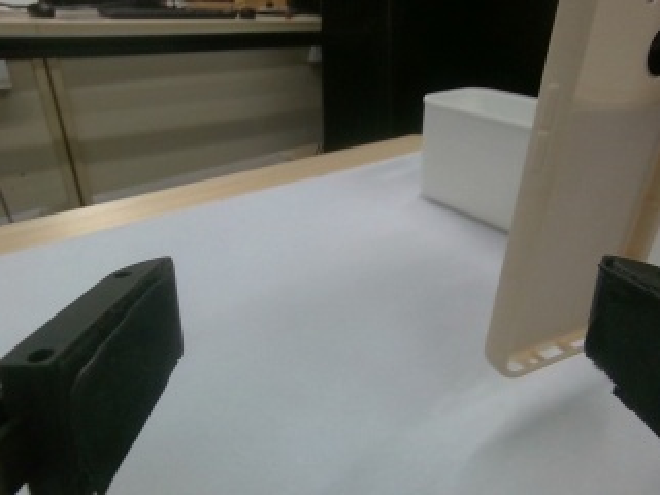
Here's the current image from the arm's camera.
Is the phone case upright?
Yes, it's upright.
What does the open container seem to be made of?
White plastic
Please tell me the depth of the spot at (77, 60) as seen from the camera. Answer in cm.
123.2 centimeters
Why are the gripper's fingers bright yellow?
The gripper's fingers aren't yellow; they are black or very dark.
